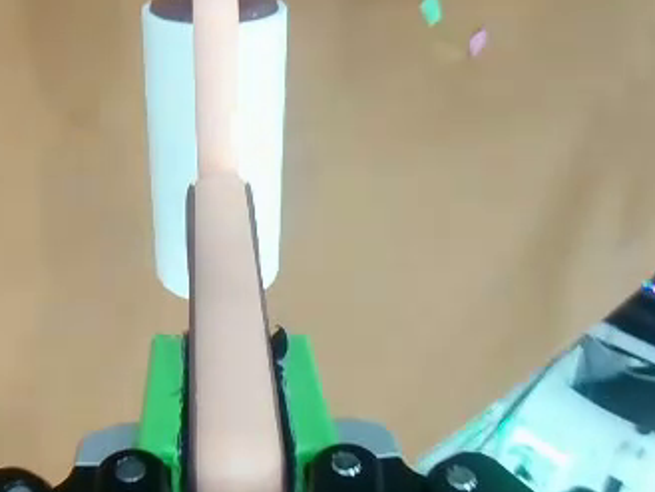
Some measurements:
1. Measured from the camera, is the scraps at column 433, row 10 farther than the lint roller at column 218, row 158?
yes
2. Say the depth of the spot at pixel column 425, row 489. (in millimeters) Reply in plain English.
It's about 105 mm away.
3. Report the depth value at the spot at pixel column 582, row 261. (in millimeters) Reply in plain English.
Somewhere near 788 mm.
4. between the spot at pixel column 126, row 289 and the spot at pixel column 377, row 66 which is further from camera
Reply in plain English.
The farther one is the spot at pixel column 377, row 66.
